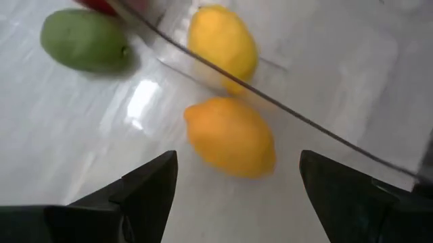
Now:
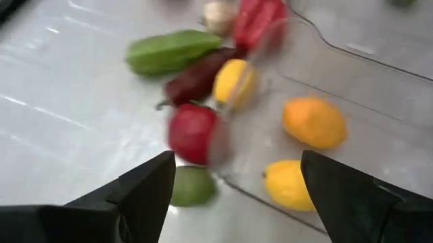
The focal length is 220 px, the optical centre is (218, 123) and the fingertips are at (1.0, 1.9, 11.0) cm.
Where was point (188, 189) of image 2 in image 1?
[86, 41]
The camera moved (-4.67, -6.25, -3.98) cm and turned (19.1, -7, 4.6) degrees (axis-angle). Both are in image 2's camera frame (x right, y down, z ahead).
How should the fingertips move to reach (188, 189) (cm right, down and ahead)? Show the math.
Match in image 1: (86, 41)
Lens distortion: small
Without the rotation = (86, 41) rotated by (-19.1, 7, -4.6) degrees = (124, 129)
Disparity in x = 124 - 188 = -64 px
Pixels from centre = 124 - 218 = -94 px
Depth = (focal length * move right - pixels from centre * move ahead) / disparity = (220 * (-4.67) - (-94) * (-3.98)) / (-64) = (-1027.4 - 374.12) / (-64) = -1401.52 / (-64) = 21.9 cm
Right of the camera = (x - centre x) * depth / focal length = (188 - 218) * 21.9 / 220 = -3.0 cm
Down from the camera = (y - centre y) * depth / focal length = (189 - 123) * 21.9 / 220 = 6.6 cm
From the fingertips = (right, down, depth) - fingertips = (-3.0, 6.6, 21.9) - (1.0, 1.9, 11.0) = (-4.0, 4.7, 10.9) cm
Between the fingers? no
